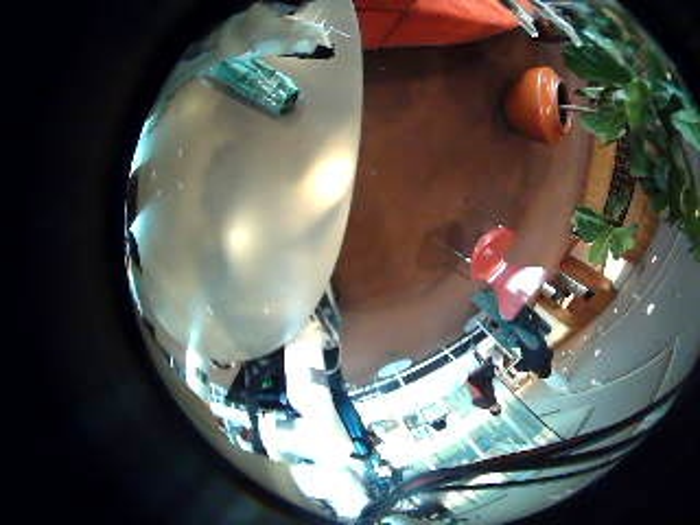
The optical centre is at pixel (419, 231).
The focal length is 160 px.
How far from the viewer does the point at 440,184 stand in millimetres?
1167

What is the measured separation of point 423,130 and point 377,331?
6.196 feet

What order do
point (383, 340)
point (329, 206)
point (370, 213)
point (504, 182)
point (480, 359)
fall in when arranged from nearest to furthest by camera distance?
1. point (329, 206)
2. point (370, 213)
3. point (504, 182)
4. point (383, 340)
5. point (480, 359)

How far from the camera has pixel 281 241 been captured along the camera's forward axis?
174 mm

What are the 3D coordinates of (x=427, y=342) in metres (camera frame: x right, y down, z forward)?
(0.111, 1.724, 2.243)

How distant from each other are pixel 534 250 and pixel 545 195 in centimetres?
115.6

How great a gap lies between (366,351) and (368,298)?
0.96m

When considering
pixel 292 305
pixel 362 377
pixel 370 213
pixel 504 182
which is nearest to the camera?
pixel 292 305

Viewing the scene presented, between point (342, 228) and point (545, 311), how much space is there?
7.67 meters

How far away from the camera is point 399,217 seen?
1.12m

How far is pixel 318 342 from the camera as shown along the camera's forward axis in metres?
0.31

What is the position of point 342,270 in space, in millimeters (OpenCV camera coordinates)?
(-556, 277, 1083)

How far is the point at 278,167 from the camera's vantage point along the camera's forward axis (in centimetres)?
14.2

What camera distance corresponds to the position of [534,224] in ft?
7.48

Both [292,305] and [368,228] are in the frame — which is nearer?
[292,305]

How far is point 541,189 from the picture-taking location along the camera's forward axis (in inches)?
77.05

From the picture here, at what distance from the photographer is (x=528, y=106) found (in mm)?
823

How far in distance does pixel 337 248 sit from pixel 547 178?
9.010ft

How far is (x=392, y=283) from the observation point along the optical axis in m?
1.36

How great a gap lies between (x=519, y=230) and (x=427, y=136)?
184.2 cm

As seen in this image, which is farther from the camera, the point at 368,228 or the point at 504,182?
the point at 504,182

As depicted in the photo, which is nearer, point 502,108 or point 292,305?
point 292,305

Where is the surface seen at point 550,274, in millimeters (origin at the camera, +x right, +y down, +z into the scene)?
(4553, 1523, 4707)
